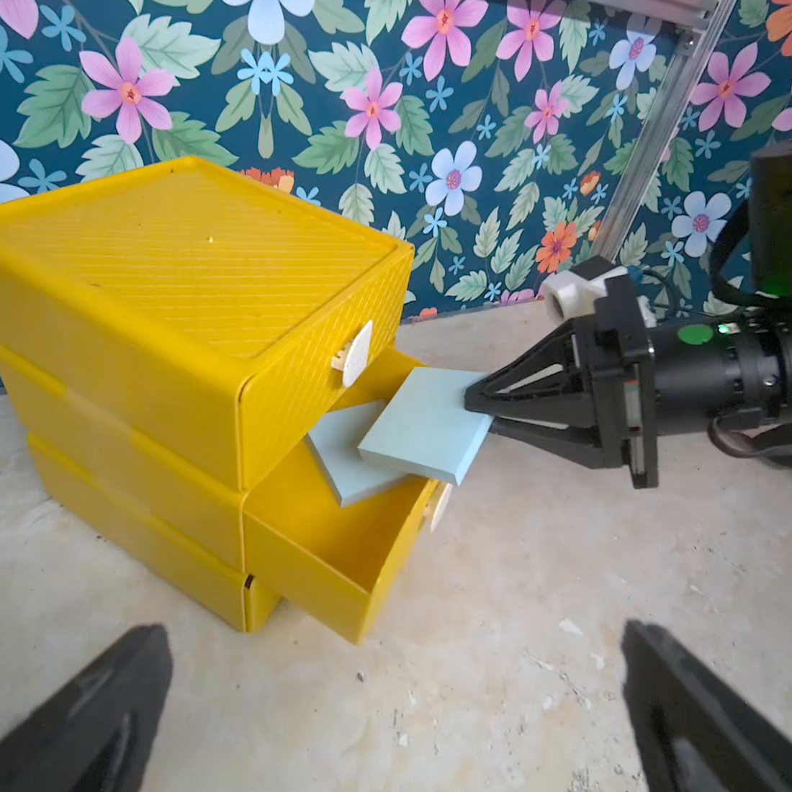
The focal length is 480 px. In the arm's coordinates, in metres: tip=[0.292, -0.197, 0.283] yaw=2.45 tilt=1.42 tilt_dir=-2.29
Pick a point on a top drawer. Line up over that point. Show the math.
Top drawer: at (183, 299)
Where the gripper would land: below the picture
Error right in the picture ≈ -0.109 m
Error up in the picture ≈ 0.179 m
Picture right, in the arm's axes = (cos(yaw), sin(yaw)) = (cos(2.45), sin(2.45)) = (-0.770, 0.638)
Picture up, in the arm's axes = (-sin(yaw), cos(yaw)) = (-0.638, -0.770)
Move = error right × picture right + error up × picture up = -0.109 × (-0.770, 0.638) + 0.179 × (-0.638, -0.770) = (-0.030, -0.207) m
New position = tip + move = (0.292, -0.197) + (-0.030, -0.207) = (0.262, -0.404) m
Length of the move = √((-0.030)² + (-0.207)²) = 0.209 m
Already lined up (within 0.02 m)? 0.209 ≥ 0.02, so no
